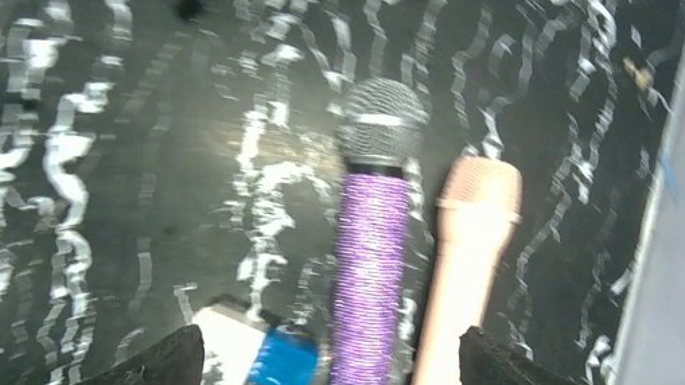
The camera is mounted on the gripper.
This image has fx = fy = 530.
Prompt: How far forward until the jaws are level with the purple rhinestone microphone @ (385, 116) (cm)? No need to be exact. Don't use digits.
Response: eighteen centimetres

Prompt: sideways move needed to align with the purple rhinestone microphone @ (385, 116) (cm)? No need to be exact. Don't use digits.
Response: right three centimetres

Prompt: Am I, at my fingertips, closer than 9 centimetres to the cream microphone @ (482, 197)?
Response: no

